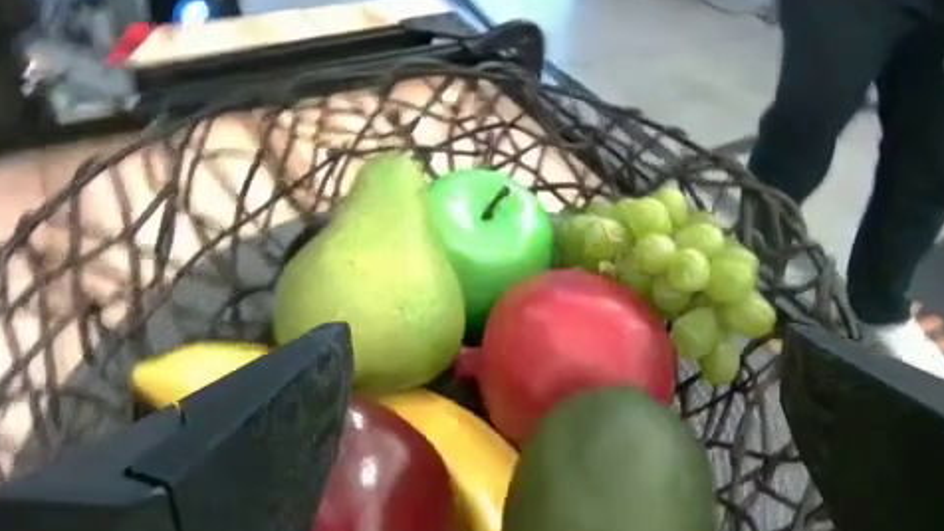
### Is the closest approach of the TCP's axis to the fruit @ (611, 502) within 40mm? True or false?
False

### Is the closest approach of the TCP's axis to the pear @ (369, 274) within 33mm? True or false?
False

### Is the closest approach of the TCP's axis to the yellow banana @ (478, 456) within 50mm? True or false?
False

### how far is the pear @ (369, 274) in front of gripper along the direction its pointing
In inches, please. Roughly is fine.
Roughly 5in.

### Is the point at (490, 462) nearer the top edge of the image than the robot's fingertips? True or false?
False.

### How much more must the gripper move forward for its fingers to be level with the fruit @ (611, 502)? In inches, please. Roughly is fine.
Still 2in.

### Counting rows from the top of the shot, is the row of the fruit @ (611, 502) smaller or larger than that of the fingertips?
The row number is larger for the fruit @ (611, 502).

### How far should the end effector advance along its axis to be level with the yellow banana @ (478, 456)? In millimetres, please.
Estimated 102mm.

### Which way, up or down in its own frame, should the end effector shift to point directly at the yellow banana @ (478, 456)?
Move down.

